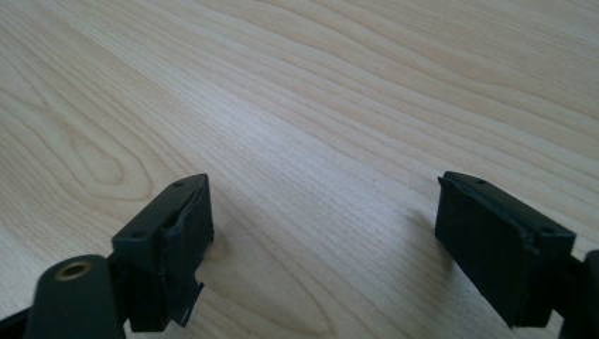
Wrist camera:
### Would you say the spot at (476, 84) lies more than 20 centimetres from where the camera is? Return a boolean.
false

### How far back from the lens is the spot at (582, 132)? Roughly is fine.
The camera is 12 centimetres from the spot at (582, 132).

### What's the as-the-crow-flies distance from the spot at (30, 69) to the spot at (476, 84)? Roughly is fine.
20 centimetres

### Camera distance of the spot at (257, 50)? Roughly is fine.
The depth is 15 centimetres.

